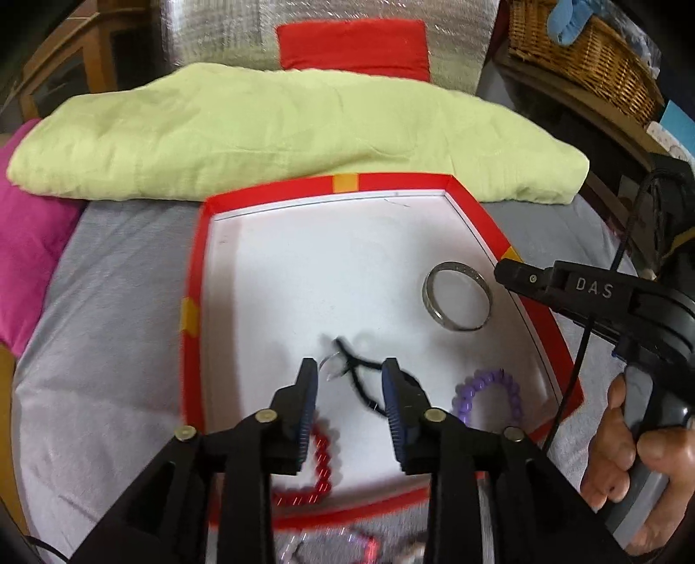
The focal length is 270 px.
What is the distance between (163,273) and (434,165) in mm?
309

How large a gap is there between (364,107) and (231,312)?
0.834 feet

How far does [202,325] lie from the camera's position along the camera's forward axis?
0.17 metres

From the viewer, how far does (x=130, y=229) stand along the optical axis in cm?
22.7

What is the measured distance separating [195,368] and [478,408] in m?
0.19

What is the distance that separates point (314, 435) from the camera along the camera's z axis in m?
0.14

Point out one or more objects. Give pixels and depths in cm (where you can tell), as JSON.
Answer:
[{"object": "red bead bracelet", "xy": [324, 456]}, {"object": "pink pillow", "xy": [30, 242]}, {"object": "black cord necklace", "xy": [352, 362]}, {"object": "folded pale-green cloth", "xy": [260, 130], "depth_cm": 21.1}, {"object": "purple bead bracelet", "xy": [486, 394]}, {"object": "wicker basket", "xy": [586, 55]}]

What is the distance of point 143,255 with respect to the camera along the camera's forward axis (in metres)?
0.21

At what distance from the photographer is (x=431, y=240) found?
0.24 metres

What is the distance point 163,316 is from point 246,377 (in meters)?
0.09

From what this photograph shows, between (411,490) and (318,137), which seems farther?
(318,137)

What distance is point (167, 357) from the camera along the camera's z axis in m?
0.17

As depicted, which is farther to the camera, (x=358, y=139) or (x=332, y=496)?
(x=358, y=139)

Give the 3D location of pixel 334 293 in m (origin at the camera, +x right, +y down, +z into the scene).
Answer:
(-0.009, -0.003, 0.198)

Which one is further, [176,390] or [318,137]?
[318,137]

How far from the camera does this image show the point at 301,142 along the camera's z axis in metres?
0.23

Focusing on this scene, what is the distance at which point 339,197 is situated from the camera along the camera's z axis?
0.839ft

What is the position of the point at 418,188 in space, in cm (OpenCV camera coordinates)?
(7.9, -12.0, 26.8)
